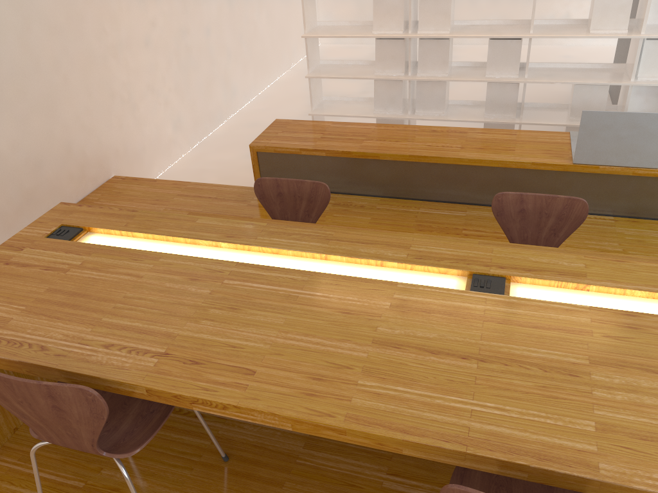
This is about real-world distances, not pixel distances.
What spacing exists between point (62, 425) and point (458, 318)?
991mm

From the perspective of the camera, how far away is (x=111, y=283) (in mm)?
1689

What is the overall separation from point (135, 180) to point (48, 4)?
1.34 metres

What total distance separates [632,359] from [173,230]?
141 centimetres

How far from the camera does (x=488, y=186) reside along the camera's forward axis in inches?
145

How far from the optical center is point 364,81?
23.5 ft

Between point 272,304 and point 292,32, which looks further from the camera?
point 292,32

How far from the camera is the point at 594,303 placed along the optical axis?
1493mm

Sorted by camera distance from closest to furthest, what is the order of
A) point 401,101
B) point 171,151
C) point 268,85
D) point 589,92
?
point 589,92, point 401,101, point 171,151, point 268,85

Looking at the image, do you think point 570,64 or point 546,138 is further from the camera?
point 570,64

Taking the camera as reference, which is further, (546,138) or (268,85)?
(268,85)

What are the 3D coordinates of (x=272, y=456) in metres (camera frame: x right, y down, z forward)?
(-0.19, 0.68, 1.86)

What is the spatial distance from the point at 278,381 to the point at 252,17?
6141 millimetres

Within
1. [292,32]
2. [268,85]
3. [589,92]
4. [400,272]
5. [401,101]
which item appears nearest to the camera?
[400,272]

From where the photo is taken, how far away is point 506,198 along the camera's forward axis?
2461 mm

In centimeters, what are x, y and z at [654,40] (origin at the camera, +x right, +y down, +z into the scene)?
(230, -146, 403)

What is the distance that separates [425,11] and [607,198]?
6.53ft

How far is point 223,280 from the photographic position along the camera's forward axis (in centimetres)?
166

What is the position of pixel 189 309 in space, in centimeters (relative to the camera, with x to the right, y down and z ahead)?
(-38, 17, 156)

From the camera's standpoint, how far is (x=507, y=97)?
4532 mm

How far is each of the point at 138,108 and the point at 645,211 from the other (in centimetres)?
389

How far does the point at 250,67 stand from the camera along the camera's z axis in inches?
264

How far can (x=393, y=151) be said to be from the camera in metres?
3.77
